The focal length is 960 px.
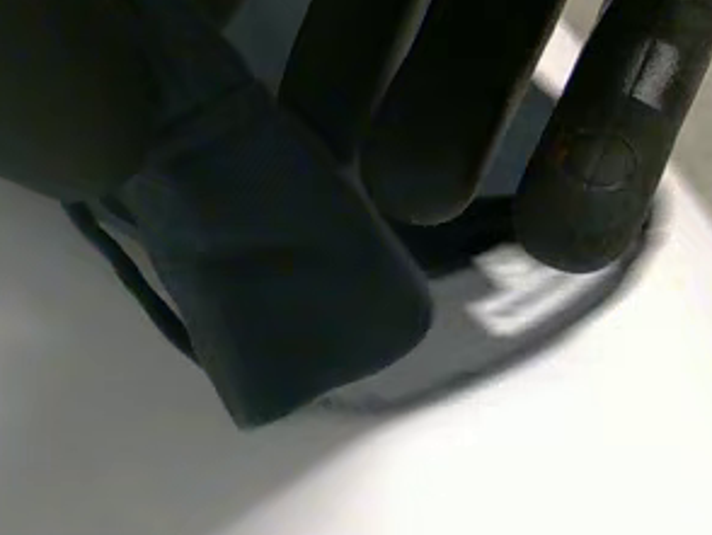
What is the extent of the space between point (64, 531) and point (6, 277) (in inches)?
2.69

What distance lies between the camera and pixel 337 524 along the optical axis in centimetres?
27.5

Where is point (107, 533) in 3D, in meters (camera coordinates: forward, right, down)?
(0.223, -0.059, 0.063)

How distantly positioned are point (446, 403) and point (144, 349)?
12.4 centimetres

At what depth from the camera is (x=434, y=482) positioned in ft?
1.034

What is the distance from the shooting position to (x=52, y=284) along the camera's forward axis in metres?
0.251

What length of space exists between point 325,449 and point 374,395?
3.4cm

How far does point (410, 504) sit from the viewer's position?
0.301 m

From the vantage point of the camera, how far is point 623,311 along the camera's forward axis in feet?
1.600

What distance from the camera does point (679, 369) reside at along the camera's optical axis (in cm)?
49.5

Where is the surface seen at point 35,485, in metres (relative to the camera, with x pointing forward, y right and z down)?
(0.217, -0.074, 0.050)

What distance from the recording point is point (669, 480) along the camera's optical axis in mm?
423

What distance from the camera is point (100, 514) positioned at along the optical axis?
0.225 meters

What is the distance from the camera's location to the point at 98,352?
9.84 inches

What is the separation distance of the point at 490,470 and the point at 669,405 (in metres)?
0.161

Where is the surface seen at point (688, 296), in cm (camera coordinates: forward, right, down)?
(56.0, 18.9, 1.6)
